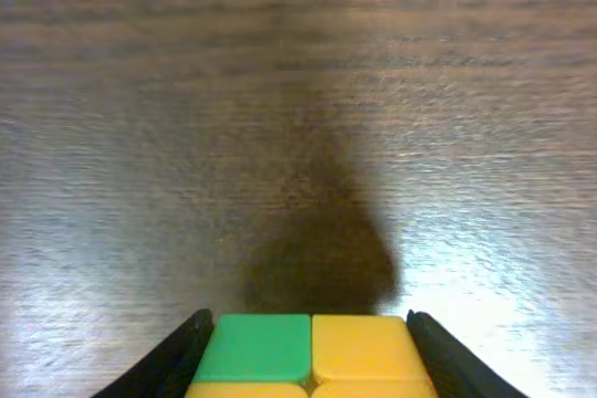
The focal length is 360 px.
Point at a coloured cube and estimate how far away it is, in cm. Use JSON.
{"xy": [257, 352], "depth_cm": 7.4}
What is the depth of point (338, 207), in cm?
9.6
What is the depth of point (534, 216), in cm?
9.7
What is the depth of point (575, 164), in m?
0.093
